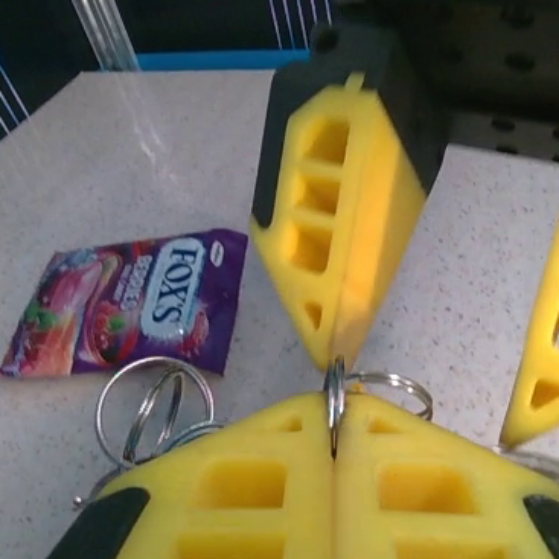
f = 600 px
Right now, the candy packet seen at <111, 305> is 34.9 centimeters from the gripper tips.
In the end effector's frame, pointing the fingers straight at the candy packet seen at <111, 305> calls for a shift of 15.5 centimeters left and 16.9 centimeters down.
